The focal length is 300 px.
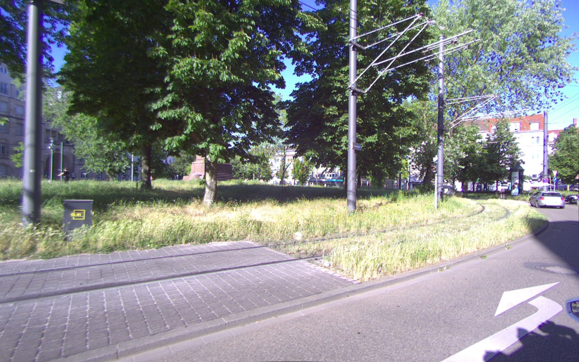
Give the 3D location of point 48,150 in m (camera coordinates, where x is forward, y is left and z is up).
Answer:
(67.14, 55.03, 7.12)

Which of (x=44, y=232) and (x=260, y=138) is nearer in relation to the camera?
(x=44, y=232)

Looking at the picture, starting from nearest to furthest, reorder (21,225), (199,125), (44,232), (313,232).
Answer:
(21,225) → (44,232) → (313,232) → (199,125)

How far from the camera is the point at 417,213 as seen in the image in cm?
1314

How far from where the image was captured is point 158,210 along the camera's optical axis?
27.0 ft

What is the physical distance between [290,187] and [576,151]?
1673 inches

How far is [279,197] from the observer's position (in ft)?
49.5

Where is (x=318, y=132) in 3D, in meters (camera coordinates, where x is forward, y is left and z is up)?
(13.94, -1.25, 2.30)

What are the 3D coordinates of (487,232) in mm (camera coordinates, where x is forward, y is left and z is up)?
(8268, -5450, -1310)

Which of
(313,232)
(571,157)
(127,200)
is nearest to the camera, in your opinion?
(313,232)

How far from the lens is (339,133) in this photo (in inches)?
561

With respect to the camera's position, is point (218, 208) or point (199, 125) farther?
point (218, 208)

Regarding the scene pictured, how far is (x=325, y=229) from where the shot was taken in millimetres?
9511

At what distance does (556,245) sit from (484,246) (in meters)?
2.24

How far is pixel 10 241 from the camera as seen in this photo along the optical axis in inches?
229

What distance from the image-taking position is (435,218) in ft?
42.8

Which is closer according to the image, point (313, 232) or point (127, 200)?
point (313, 232)

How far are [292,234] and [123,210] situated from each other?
17.5 feet

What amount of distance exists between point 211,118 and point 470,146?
58.4 meters

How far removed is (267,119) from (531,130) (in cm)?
9032

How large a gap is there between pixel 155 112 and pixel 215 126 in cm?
214

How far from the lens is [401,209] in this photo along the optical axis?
1363 centimetres

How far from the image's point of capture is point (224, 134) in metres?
10.8
